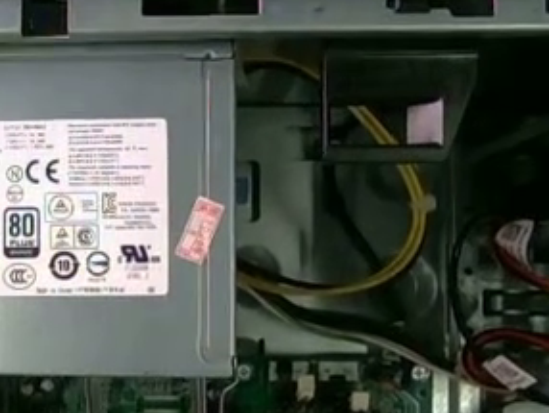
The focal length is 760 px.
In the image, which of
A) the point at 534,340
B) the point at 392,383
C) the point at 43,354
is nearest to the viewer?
the point at 43,354

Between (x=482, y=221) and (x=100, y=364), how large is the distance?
20.8 cm

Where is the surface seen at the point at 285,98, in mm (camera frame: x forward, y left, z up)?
(335, -4, 46)

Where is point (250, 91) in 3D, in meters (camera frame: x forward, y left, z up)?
(0.333, 0.011, 0.049)

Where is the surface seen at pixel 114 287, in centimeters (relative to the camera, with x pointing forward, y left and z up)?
(17.8, 3.8, -1.9)

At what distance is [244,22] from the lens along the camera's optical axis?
0.18 metres

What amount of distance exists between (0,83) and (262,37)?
2.51 inches

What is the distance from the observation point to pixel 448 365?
12.56 inches

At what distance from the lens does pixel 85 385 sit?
0.31m

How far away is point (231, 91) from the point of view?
0.612 feet

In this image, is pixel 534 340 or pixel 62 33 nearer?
pixel 62 33

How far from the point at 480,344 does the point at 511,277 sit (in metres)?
0.05

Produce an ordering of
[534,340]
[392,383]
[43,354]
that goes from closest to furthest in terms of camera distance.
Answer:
1. [43,354]
2. [534,340]
3. [392,383]

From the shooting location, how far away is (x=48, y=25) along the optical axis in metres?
0.17

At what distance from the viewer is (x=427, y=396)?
0.33 metres

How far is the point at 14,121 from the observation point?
17.9 centimetres

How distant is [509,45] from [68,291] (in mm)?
121

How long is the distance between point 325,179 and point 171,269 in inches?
6.72

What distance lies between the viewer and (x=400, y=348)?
32.0 centimetres

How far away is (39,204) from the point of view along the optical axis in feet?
0.58

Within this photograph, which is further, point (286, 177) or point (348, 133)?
point (286, 177)

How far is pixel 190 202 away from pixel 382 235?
176 millimetres
